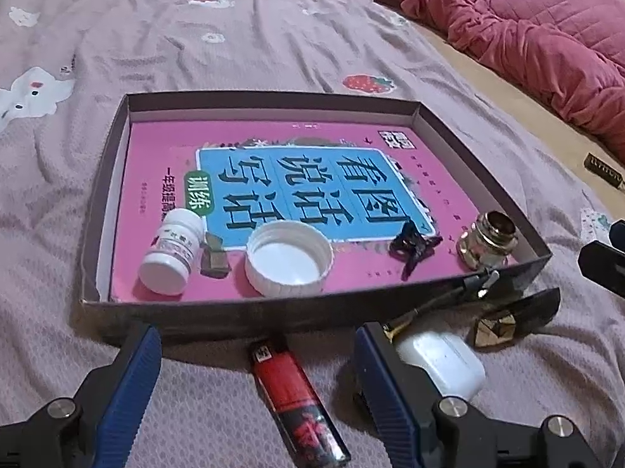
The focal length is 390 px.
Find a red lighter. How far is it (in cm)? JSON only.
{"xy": [299, 411], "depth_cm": 17.1}
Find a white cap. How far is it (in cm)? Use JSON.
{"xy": [289, 257], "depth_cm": 22.3}
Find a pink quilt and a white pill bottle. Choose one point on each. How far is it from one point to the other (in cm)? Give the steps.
Pink quilt: at (557, 41), depth ~ 56.5 cm
White pill bottle: at (170, 251), depth ~ 19.6 cm
Difference in the image plane ~ 78.3 cm
Depth difference = 56.5 - 19.6 = 36.9 cm
Distance = sqrt(difference in the image plane**2 + depth difference**2) = sqrt(78.3**2 + 36.9**2) = 86.6 cm
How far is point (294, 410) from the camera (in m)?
0.171
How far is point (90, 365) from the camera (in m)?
0.168
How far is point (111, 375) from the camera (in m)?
0.087
